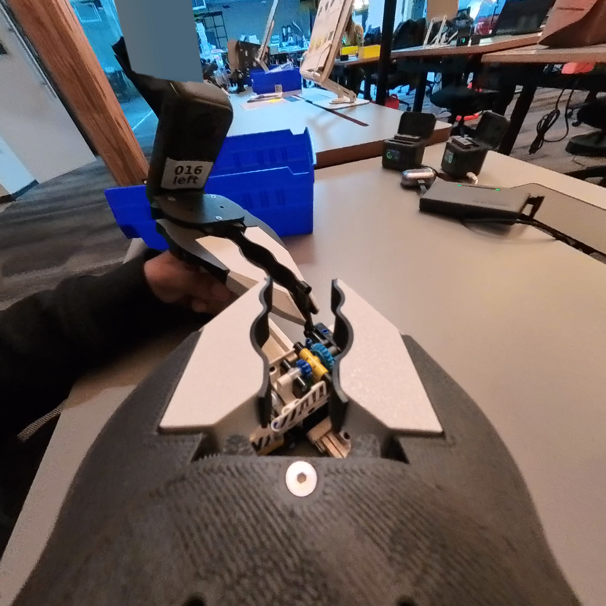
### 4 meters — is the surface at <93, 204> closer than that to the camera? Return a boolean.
True

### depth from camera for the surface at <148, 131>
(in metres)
4.321 meters

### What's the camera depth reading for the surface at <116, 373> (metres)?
0.253 meters

